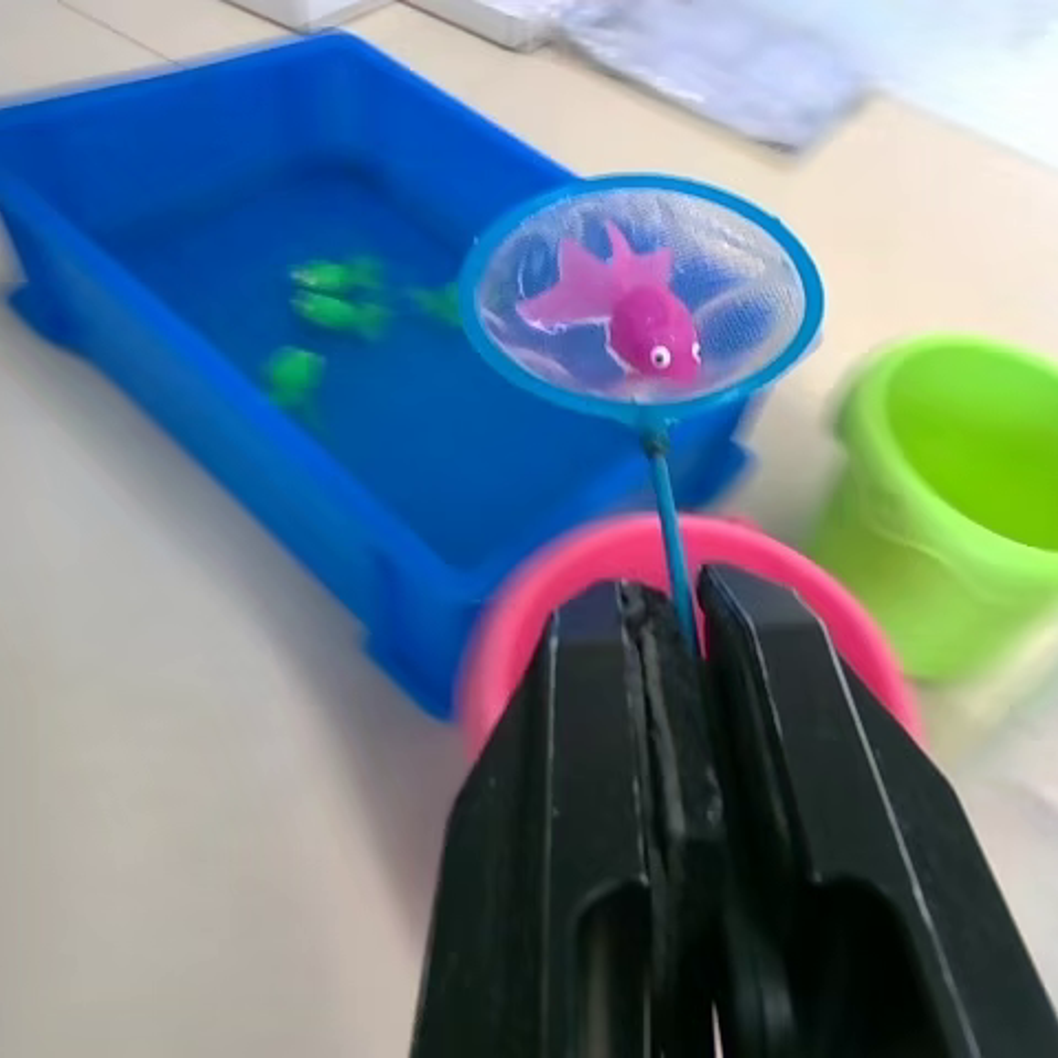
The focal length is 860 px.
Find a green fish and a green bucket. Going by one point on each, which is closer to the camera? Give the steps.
Green fish: pixel (325, 309), depth: about 35.3 cm
Green bucket: pixel (937, 549), depth: about 25.6 cm
Comparison: 25.6 < 35.3
Answer: green bucket
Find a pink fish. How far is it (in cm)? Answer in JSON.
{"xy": [618, 292], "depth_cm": 17.6}
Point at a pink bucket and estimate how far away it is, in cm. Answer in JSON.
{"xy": [618, 549], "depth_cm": 23.6}
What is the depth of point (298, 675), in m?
0.269
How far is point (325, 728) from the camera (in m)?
0.260
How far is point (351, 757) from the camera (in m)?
0.257
